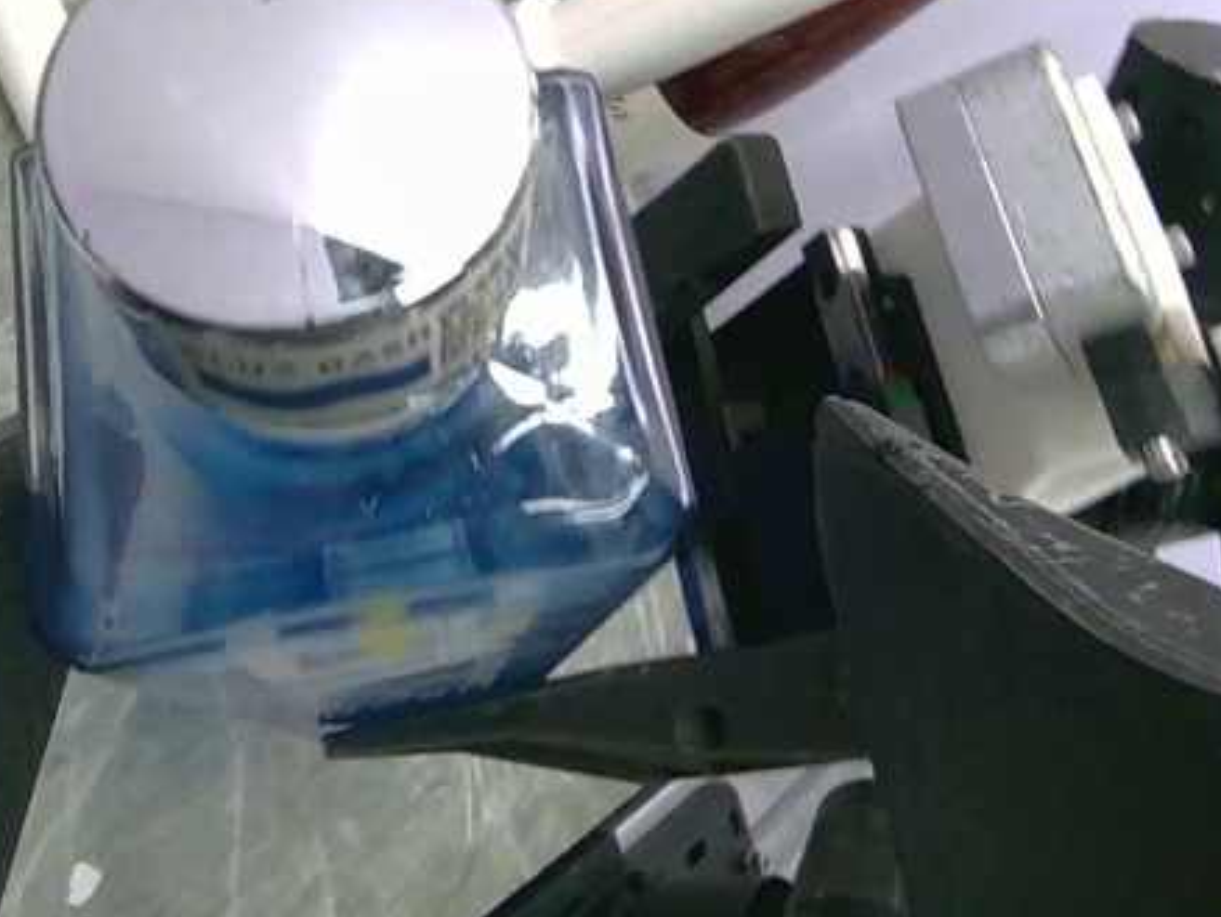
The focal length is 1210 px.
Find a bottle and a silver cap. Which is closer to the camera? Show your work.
Bottle: at (355, 480), depth ≈ 10.3 cm
Silver cap: at (291, 76), depth ≈ 7.9 cm
Compare the depths: 7.9 < 10.3
Closer: silver cap
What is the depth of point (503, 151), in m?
0.079
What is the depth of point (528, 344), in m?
0.109
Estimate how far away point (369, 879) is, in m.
0.370
